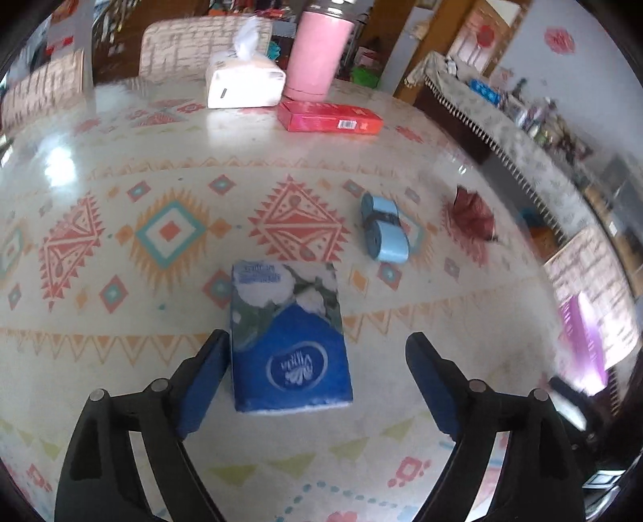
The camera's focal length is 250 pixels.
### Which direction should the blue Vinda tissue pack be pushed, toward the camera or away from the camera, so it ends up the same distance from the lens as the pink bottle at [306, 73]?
away from the camera

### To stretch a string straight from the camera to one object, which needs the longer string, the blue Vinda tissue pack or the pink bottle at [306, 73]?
the pink bottle

